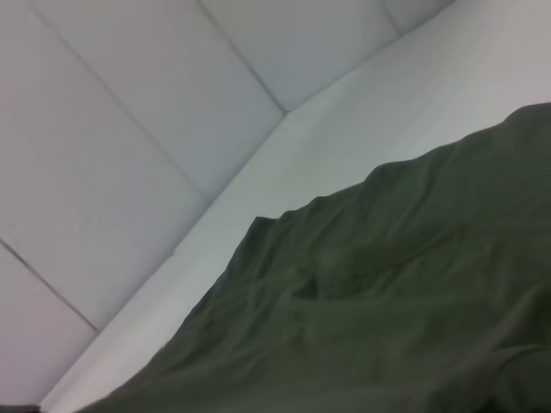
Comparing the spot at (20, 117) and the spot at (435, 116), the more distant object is the spot at (20, 117).
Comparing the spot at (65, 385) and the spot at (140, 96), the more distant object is the spot at (140, 96).
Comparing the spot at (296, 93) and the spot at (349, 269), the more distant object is the spot at (296, 93).
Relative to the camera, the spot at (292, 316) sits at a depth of 0.47 m.
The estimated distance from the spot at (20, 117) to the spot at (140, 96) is 0.28 m.
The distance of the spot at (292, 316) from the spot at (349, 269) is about 0.07 m.
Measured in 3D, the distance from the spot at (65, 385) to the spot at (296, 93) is 0.94 m.
